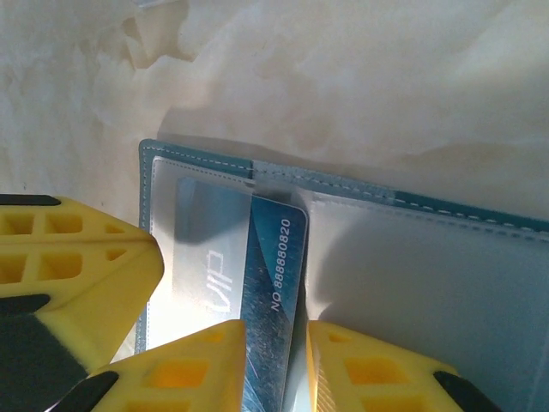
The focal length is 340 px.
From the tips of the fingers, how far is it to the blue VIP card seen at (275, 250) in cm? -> 2.5
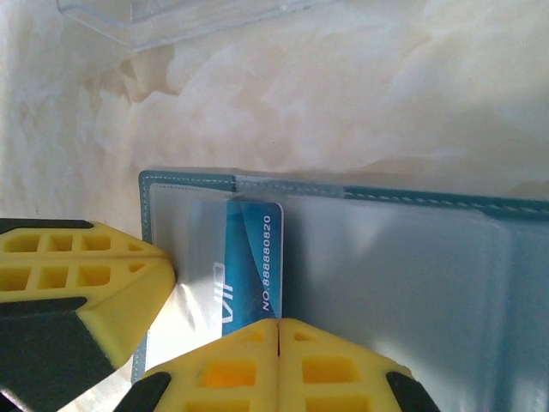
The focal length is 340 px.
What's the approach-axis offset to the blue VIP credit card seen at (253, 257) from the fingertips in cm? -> 1.8
